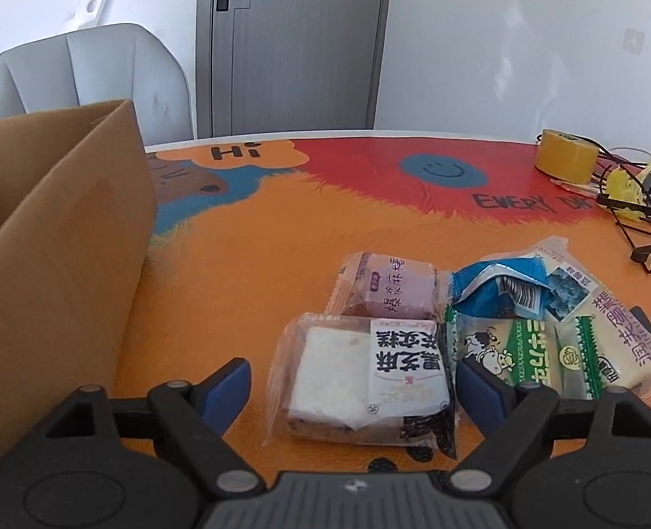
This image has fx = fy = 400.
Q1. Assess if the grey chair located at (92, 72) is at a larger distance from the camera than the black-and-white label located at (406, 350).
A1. Yep.

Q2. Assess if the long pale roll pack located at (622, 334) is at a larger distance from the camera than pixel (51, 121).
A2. Nope.

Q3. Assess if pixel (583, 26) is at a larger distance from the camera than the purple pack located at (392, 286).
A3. Yep.

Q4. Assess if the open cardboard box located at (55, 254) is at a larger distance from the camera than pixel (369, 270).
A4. Nope.

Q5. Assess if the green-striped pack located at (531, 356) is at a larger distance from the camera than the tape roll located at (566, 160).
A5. Nope.

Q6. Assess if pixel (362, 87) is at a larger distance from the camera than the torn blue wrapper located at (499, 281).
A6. Yep.

